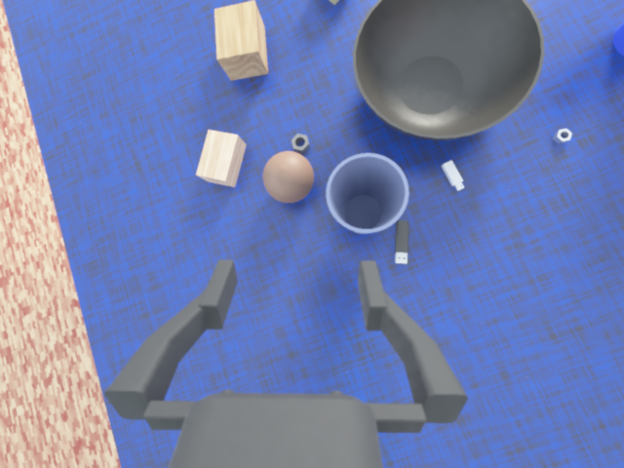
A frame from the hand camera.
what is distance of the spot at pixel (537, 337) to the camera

I'd estimate 30.1 centimeters.

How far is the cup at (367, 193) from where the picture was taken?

Somewhere near 33.1 centimeters.

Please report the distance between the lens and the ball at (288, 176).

Depth: 30.0 centimeters.

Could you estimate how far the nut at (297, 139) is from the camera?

Depth: 35.5 centimeters.

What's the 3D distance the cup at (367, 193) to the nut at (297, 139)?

My estimate is 10.8 centimeters.

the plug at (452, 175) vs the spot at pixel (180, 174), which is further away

Probably the spot at pixel (180, 174).

